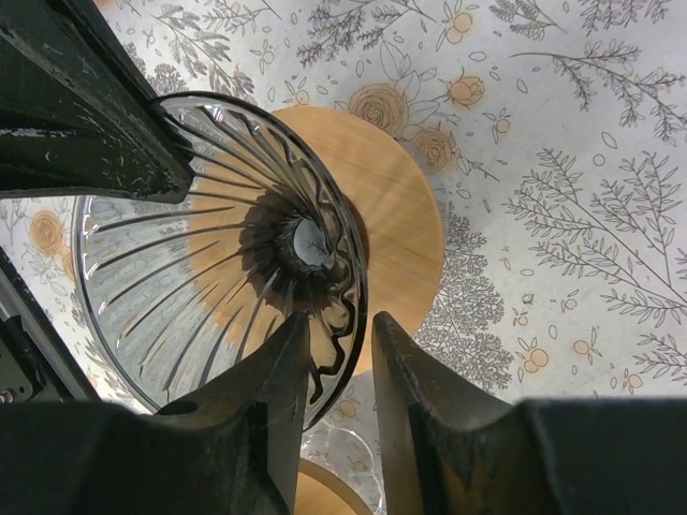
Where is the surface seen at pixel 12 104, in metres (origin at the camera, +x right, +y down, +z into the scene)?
(-0.082, -0.038, 0.114)

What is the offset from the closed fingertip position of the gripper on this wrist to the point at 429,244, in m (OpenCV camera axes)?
(0.035, -0.025, 0.036)

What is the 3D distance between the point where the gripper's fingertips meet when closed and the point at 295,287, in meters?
0.05

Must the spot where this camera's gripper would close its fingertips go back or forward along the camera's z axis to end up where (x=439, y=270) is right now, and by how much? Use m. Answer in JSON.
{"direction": "forward", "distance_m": 0.036}

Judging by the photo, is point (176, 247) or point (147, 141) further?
point (176, 247)

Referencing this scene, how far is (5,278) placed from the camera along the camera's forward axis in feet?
1.40

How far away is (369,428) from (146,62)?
0.31 m

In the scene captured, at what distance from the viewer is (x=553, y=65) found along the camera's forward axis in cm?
25.6

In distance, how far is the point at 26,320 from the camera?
0.43 m

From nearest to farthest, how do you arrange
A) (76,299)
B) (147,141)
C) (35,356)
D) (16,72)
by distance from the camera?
1. (16,72)
2. (147,141)
3. (76,299)
4. (35,356)

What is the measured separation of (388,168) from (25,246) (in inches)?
14.77

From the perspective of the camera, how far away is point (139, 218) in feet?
0.55

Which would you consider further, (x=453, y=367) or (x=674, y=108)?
(x=453, y=367)

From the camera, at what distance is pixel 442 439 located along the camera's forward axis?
0.04m

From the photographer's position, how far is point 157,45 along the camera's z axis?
0.34 m

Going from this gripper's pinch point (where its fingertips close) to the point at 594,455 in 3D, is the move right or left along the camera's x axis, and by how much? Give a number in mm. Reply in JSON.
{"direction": "right", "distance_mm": 18}

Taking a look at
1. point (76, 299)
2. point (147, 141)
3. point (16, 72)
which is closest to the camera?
point (16, 72)

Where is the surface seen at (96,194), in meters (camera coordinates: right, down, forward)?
(-0.075, -0.019, 0.140)

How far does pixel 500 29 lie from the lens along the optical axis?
10.32 inches

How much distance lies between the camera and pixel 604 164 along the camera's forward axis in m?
0.25

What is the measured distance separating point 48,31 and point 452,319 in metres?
0.25

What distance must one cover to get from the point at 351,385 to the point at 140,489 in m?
0.30

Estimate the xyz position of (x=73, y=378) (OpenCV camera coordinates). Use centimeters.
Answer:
(-24.5, 11.0, 41.6)

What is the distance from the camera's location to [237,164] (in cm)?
16.3

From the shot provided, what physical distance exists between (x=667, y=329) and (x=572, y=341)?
4.9 centimetres

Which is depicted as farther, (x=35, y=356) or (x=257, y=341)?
(x=35, y=356)

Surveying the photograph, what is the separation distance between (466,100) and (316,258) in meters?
0.14
